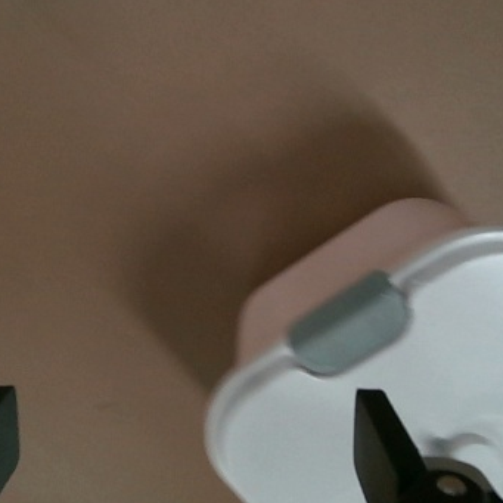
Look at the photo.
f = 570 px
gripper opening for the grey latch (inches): 1.4
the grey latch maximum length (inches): 2.7
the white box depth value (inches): 12.7
